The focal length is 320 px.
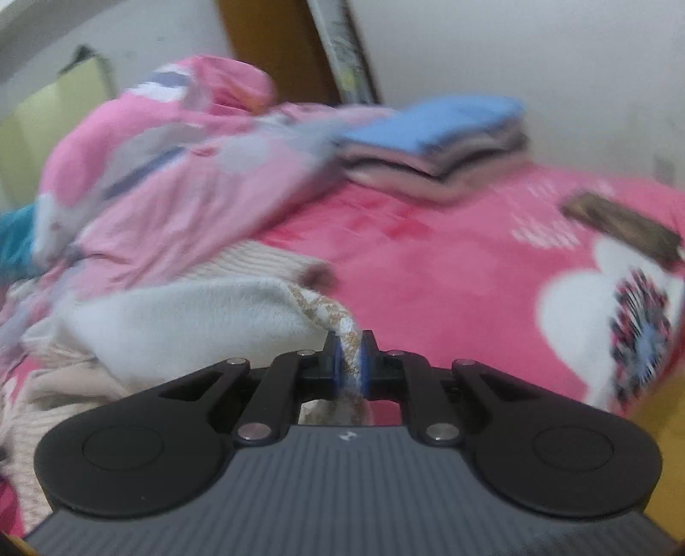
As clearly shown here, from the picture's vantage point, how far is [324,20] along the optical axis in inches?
78.63

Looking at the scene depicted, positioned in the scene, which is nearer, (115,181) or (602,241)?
(602,241)

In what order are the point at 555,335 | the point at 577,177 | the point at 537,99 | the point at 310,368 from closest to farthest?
1. the point at 310,368
2. the point at 555,335
3. the point at 577,177
4. the point at 537,99

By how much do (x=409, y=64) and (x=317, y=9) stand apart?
1265mm

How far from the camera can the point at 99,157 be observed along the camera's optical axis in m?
0.560

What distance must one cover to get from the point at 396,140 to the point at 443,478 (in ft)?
1.349

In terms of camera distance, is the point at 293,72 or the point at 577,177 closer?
the point at 577,177

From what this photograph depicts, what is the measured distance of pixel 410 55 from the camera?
1.415 meters

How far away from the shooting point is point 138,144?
577 mm

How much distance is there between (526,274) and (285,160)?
17.90 inches

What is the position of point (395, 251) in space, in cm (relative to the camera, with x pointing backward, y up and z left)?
(-36.1, 2.1, -5.3)

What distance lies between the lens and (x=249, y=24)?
1850 mm

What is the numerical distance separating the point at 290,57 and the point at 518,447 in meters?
2.778

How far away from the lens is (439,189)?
1.301 feet

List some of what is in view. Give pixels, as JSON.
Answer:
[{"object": "sweater", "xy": [180, 321]}]

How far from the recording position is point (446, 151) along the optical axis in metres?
0.358

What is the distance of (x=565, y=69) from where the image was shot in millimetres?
745

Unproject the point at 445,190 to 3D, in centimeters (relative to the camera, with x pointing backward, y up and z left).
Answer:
(-39.2, 10.2, -12.5)
